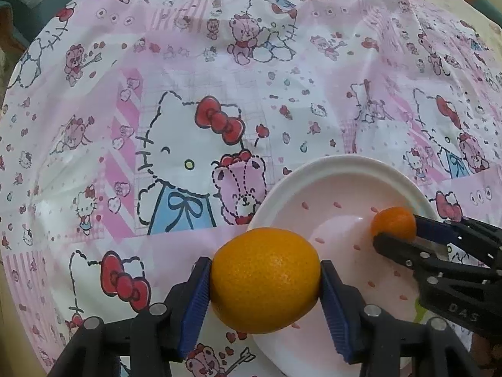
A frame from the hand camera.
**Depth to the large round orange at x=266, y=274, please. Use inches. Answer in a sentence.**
Seen from the camera, the large round orange at x=266, y=274 lies at a depth of 3.7 in.

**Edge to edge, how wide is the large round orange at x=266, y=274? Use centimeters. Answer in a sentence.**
To fit around the large round orange at x=266, y=274, the fingers should spread 5.0 cm.

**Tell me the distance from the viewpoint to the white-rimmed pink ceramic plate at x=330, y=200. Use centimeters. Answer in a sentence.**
In camera coordinates, the white-rimmed pink ceramic plate at x=330, y=200 has a depth of 20.2 cm.

